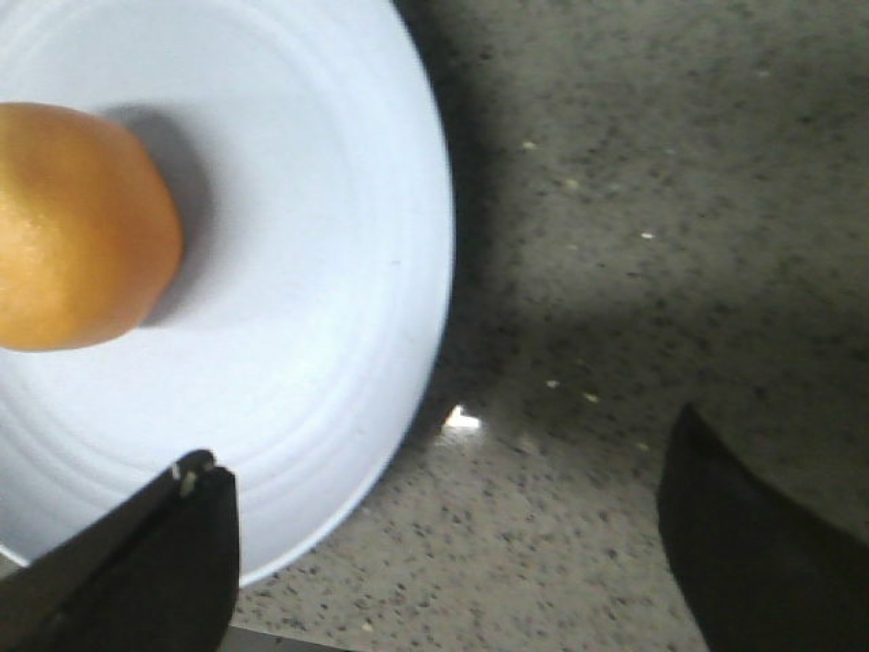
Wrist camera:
When listing objects in order starting from the image's left edge, does the orange at (88, 216) come after or before the gripper?
=> before
Could the gripper sweep through the whole left half of the photo and hit the orange at (88, 216)?
=> yes
